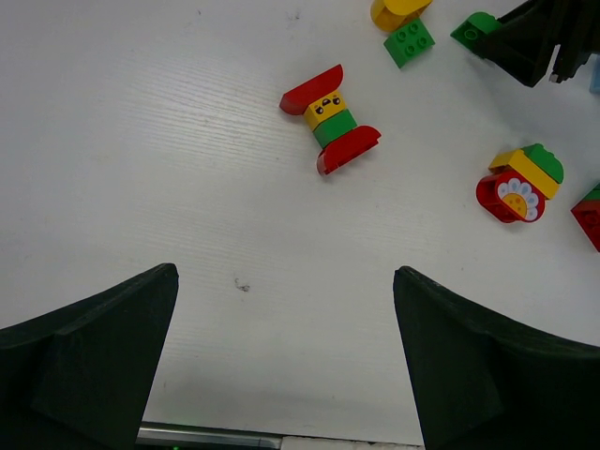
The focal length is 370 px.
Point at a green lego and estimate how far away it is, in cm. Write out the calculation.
Location: (409, 41)
Edge pixels: (399, 29), (418, 55)
Size in the image = sqrt((418 - 399)^2 + (55 - 29)^2) = 32 px
Physical size ≈ 3.1 cm
Distance = focal length * physical size / size in the image = 370 * 3.1 / 32 = 35.8 cm
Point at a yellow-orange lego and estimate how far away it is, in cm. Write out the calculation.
Location: (322, 110)
Edge pixels: (306, 121), (342, 96)
Size in the image = sqrt((342 - 306)^2 + (121 - 96)^2) = 44 px
Physical size ≈ 3.9 cm
Distance = focal length * physical size / size in the image = 370 * 3.9 / 44 = 32.8 cm
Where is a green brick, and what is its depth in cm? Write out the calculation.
Location: (342, 122)
Edge pixels: (317, 139), (351, 116)
Size in the image = sqrt((351 - 317)^2 + (139 - 116)^2) = 41 px
Physical size ≈ 3.8 cm
Distance = focal length * physical size / size in the image = 370 * 3.8 / 41 = 34.3 cm
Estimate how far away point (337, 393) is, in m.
0.369
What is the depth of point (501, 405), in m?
0.070
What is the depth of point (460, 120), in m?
0.394
